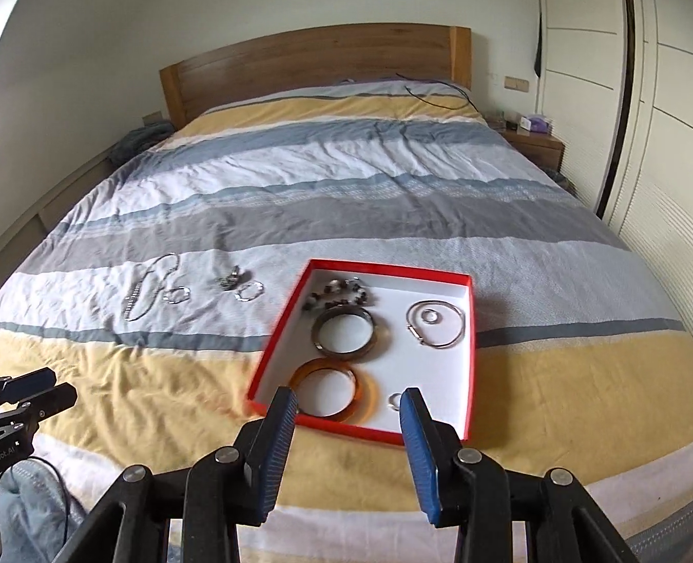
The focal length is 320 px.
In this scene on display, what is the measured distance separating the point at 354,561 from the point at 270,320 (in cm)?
29.0

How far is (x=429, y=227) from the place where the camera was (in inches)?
19.82

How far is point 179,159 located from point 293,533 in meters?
1.32

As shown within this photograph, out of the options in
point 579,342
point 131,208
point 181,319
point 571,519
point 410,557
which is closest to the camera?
point 571,519

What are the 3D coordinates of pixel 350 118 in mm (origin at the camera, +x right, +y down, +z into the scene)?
(18, -696, 1224)

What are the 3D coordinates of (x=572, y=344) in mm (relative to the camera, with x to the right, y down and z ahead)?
(272, 68, 305)

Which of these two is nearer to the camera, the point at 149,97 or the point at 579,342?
the point at 579,342

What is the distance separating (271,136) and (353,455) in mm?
1148

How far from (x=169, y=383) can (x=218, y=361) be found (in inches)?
2.68

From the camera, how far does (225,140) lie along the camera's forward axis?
118.9cm

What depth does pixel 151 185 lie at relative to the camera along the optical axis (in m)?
0.91

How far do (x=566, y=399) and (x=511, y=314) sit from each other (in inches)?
5.09

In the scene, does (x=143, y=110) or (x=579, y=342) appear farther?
(x=143, y=110)

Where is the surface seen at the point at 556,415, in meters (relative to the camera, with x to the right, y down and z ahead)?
(0.214, 0.129, 0.248)

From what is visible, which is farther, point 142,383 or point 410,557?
point 142,383

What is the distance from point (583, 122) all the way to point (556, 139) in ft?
0.87

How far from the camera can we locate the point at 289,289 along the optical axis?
428mm

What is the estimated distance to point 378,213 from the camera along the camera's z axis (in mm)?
551

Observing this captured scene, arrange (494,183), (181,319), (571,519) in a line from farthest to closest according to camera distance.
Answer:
(494,183) > (181,319) > (571,519)

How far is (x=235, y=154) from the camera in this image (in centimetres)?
97.7

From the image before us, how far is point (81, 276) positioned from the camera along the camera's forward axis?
532mm

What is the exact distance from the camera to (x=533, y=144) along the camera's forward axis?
1.40 metres

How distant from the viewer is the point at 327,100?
4.383ft
